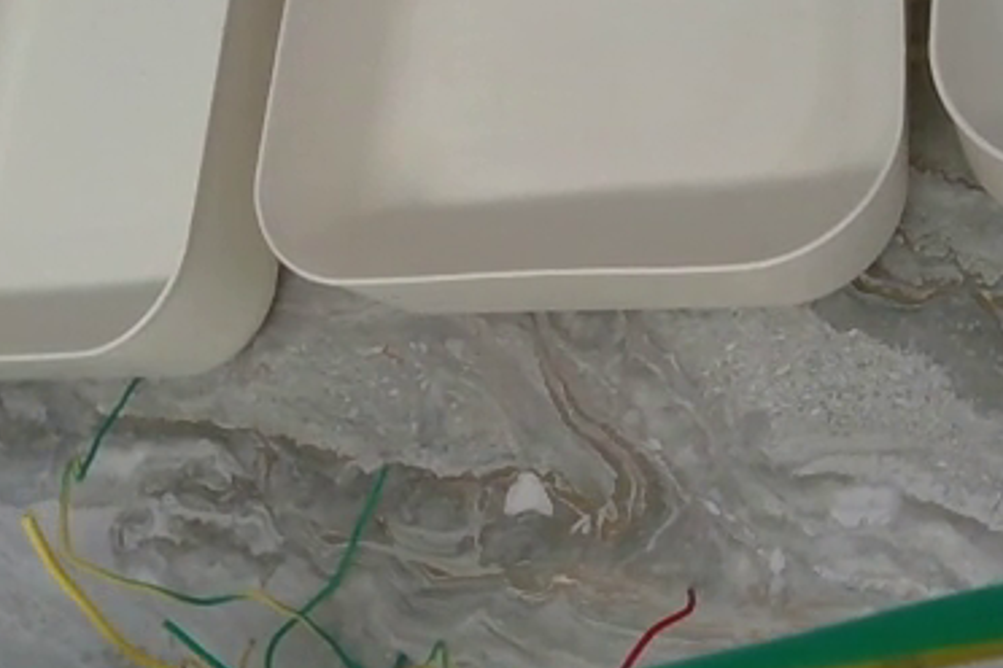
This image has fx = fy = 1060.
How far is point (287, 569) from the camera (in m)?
0.47
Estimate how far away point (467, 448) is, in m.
0.45
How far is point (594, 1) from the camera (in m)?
0.47
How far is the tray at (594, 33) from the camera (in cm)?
43.8
